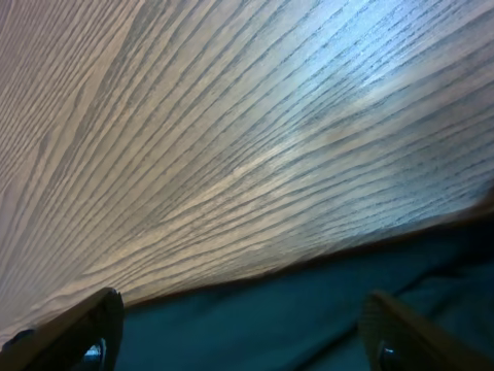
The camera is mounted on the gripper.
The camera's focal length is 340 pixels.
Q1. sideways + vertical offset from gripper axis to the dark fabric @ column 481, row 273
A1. Right 0.127 meters, down 0.045 meters.

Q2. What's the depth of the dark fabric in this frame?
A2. 0.175 meters.

